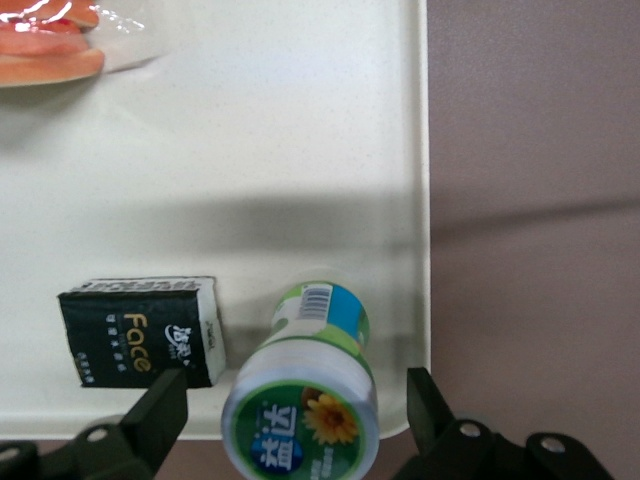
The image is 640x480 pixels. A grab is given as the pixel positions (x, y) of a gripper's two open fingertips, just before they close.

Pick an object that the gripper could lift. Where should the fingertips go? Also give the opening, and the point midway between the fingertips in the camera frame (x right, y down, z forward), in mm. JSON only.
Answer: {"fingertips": [[144, 259], [167, 383]], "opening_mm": 74, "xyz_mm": [-91, 45, 208]}

